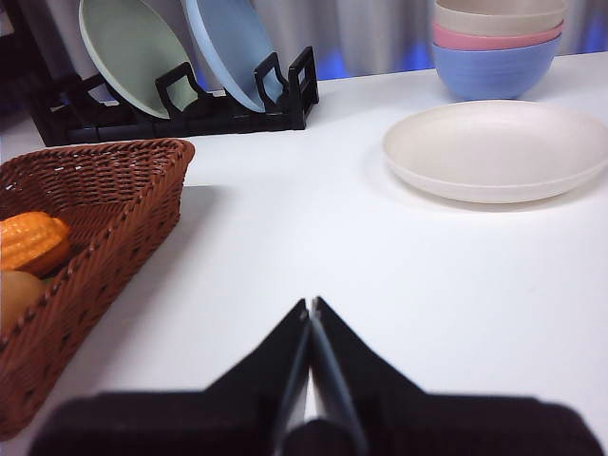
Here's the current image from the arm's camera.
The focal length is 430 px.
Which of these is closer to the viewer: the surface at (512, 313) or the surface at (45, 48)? That would be the surface at (512, 313).
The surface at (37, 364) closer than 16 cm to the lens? No.
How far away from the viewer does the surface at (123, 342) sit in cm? Its depth is about 28.3 cm.
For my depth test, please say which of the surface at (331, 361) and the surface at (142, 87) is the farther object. The surface at (142, 87) is deeper.
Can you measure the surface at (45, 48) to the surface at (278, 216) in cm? They're about 70.4 cm apart.
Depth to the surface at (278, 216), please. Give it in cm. Its depth is about 39.2 cm.
